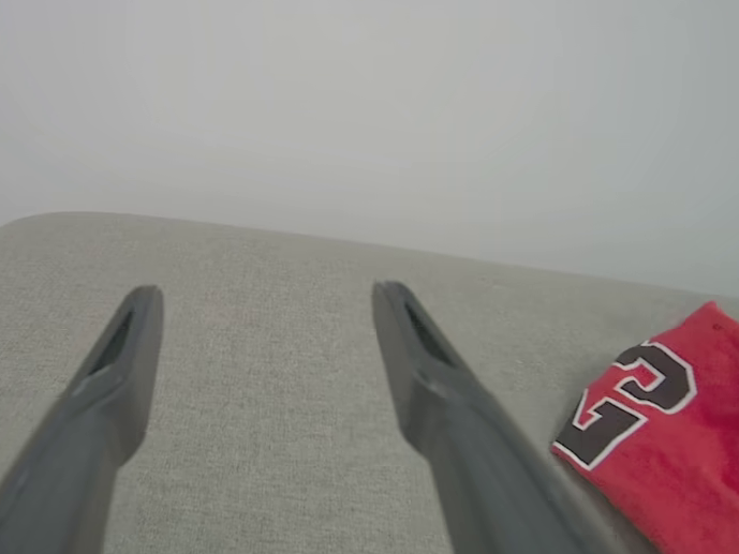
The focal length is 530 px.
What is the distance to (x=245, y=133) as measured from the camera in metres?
0.597

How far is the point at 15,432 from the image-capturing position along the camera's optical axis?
0.861 feet

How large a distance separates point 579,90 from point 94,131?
0.580 m

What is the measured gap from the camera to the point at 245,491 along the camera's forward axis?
27.1 centimetres

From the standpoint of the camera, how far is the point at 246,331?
1.179 ft

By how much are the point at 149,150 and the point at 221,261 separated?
260mm

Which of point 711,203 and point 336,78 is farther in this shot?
point 711,203

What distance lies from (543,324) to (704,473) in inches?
5.93

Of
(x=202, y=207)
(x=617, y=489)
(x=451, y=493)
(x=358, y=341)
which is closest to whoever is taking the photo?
(x=451, y=493)

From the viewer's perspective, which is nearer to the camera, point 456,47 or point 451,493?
point 451,493

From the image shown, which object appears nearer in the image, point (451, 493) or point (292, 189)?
point (451, 493)

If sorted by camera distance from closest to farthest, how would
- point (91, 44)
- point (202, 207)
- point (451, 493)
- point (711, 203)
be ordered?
point (451, 493)
point (91, 44)
point (202, 207)
point (711, 203)

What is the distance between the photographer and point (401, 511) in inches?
11.07

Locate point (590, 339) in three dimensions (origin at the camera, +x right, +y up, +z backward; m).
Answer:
(0.156, -0.043, -0.417)

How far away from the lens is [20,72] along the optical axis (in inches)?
20.39

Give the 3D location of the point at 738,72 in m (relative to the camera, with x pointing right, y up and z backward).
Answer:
(0.440, 0.247, -0.675)

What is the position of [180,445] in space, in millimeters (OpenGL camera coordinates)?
(-102, -92, -281)

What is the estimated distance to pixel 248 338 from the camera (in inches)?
13.95

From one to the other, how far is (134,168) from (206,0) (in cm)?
22.1

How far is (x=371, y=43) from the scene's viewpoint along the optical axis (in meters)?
0.568

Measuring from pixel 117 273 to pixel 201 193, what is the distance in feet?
0.861

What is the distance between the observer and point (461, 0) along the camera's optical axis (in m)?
0.561

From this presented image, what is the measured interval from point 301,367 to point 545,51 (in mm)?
481
